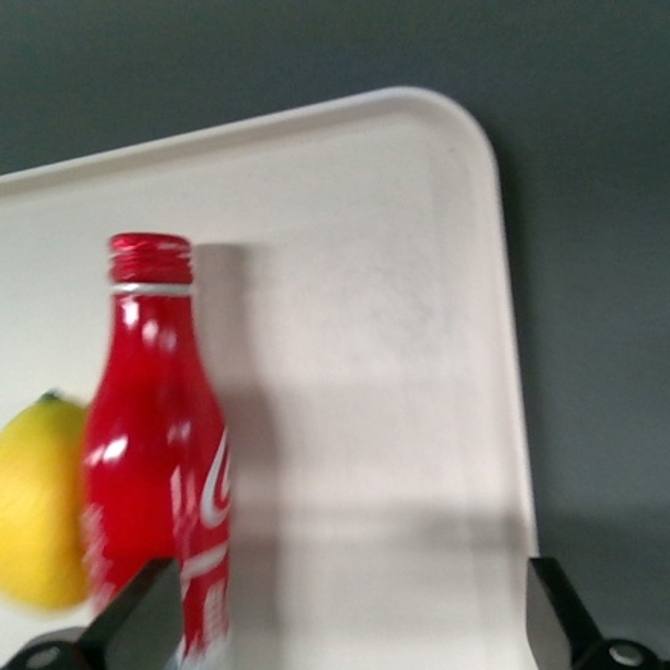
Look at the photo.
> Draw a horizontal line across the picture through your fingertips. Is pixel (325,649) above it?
no
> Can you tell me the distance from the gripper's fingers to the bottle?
8.3 centimeters
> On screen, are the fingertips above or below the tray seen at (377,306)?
below
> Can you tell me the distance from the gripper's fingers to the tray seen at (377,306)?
11.0 centimeters
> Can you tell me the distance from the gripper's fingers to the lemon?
13.9 centimeters
